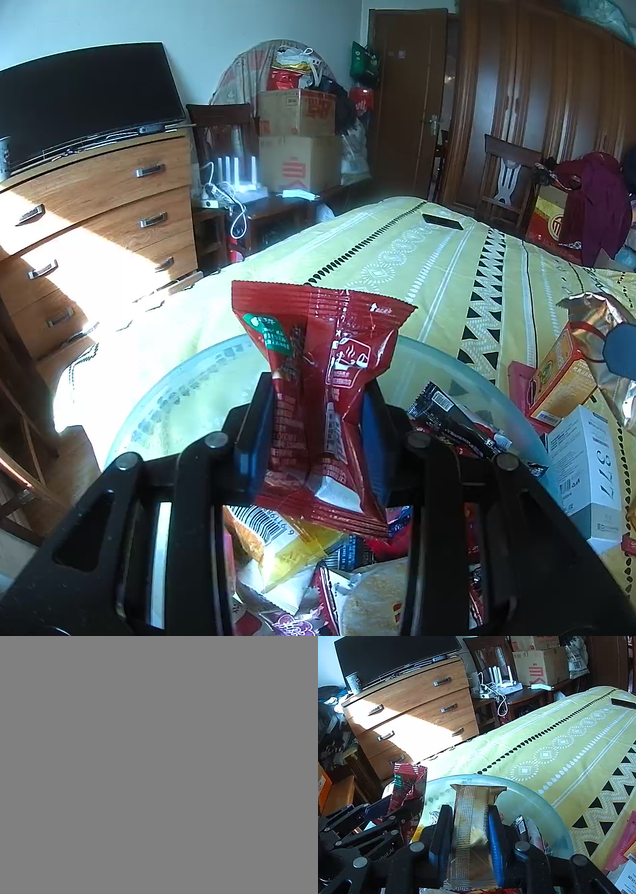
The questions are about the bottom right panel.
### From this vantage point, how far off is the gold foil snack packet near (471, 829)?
Roughly 4.1 inches from the viewpoint.

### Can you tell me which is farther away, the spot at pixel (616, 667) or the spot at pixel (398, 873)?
The spot at pixel (616, 667) lies farther out.

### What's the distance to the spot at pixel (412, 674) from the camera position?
Maybe 37.0 inches.

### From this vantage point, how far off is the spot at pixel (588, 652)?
The spot at pixel (588, 652) sits about 74.4 inches away.

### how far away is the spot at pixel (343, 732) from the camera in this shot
That's 37.0 inches.

